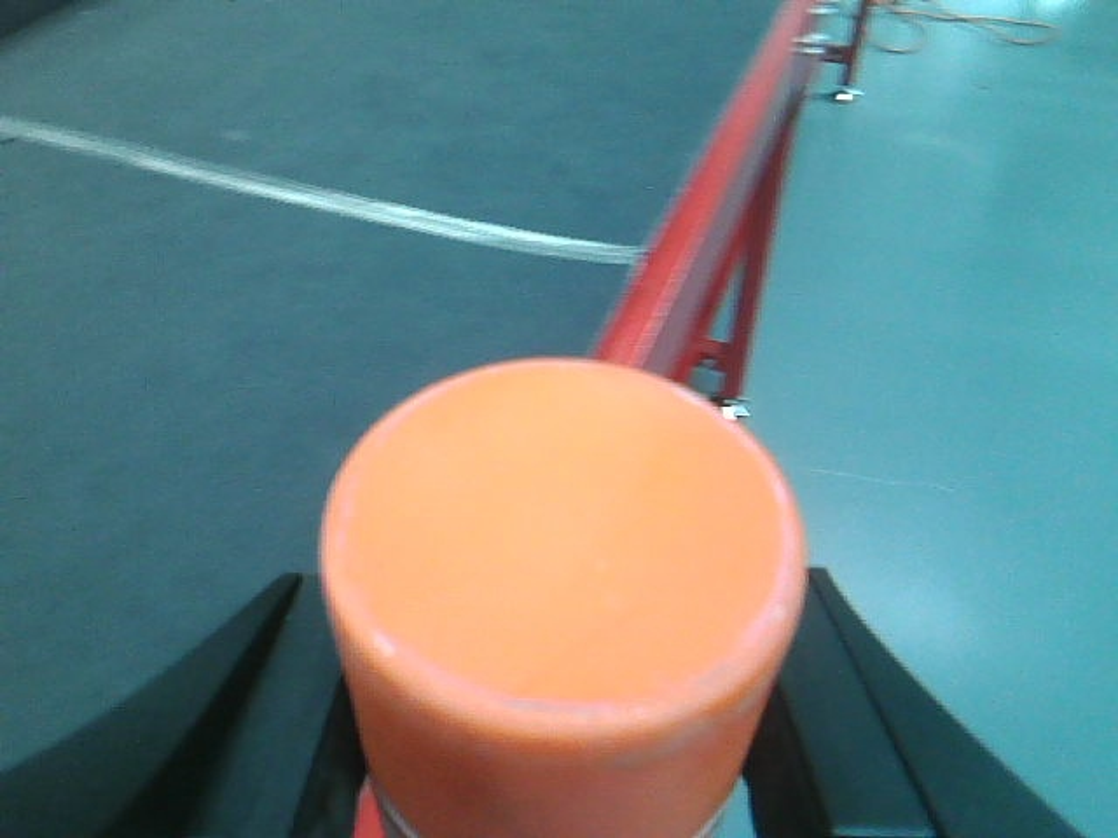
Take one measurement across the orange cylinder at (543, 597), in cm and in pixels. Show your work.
Real span ≈ 4.7 cm
Opposite edges: (325, 597), (802, 597)
Span in pixels = 802 - 325 = 477 px
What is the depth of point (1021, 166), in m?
2.161
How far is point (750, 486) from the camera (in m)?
0.096
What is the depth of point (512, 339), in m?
0.624
